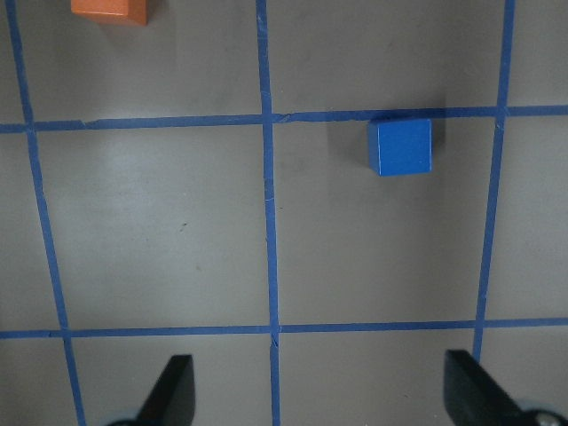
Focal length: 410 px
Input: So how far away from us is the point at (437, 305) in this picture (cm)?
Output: 47.4 cm
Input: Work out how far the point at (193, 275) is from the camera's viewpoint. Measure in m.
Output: 0.466 m
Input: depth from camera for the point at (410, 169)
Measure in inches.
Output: 15.1 in
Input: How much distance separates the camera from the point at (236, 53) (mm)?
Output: 406 mm
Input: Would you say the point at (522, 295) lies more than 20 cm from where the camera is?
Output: Yes
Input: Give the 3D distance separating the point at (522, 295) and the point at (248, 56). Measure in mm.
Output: 400 mm
